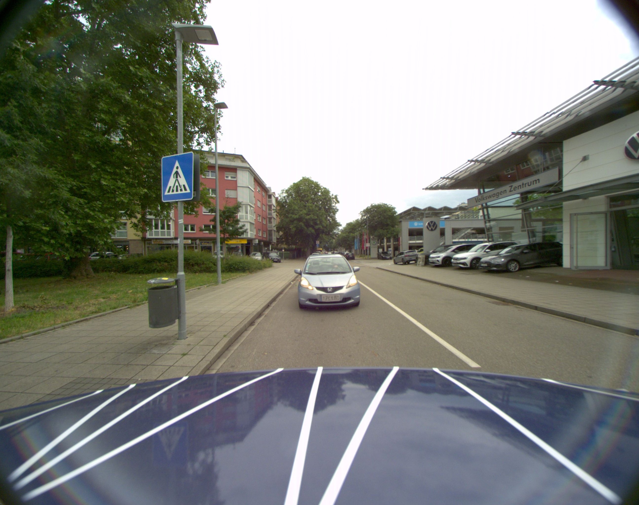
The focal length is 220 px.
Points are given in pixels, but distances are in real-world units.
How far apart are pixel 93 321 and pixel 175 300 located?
2.51 metres

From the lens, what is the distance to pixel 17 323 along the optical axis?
189 inches

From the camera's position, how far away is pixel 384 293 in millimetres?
8929

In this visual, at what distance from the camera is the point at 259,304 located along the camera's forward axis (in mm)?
7037

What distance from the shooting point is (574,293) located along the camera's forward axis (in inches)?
296

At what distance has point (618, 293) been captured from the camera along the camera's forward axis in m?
7.15

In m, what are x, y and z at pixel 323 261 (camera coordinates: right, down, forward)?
(0.09, 0.20, 7.37)

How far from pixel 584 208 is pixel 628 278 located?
3535 mm

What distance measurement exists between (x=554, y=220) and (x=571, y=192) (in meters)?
11.1

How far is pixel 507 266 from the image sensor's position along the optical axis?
1173cm

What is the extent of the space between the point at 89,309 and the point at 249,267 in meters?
10.1

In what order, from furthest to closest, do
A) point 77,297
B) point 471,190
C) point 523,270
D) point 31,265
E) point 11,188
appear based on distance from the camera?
point 471,190
point 31,265
point 523,270
point 77,297
point 11,188

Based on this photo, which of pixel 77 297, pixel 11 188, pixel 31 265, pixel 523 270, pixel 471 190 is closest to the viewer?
pixel 11 188

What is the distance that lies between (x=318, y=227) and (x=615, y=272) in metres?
33.8

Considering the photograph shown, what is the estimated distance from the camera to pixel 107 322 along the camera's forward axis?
5.19 metres

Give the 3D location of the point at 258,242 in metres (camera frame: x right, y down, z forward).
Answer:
(-11.07, -2.30, 39.90)

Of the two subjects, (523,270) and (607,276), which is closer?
(607,276)

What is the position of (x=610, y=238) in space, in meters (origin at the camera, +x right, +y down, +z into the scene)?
(12.12, -0.69, 9.39)

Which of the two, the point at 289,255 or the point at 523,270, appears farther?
the point at 289,255

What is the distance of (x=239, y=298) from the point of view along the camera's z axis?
7849mm

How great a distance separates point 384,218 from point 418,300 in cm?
3646

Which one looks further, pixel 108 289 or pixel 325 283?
pixel 108 289

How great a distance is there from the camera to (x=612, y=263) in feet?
36.5
